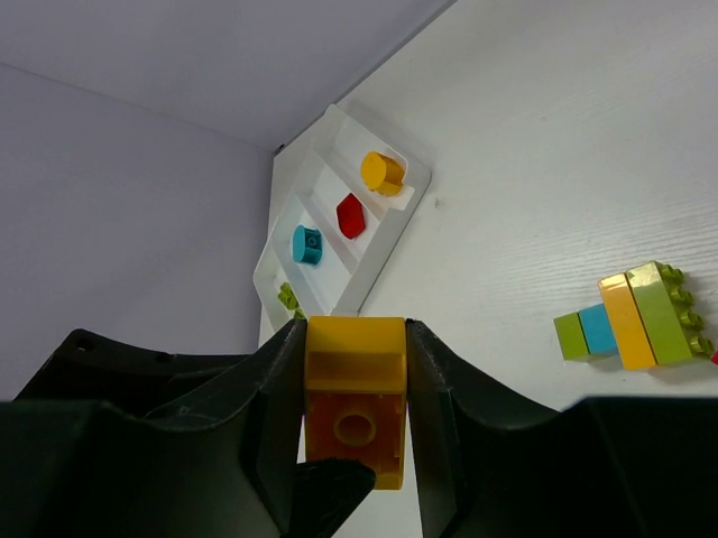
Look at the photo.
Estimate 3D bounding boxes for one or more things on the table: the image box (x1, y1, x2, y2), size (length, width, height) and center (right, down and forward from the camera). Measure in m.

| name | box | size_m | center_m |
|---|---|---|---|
| green toy block | [626, 261, 714, 365] | [0.062, 0.026, 0.031] | [0.201, 0.028, 0.281] |

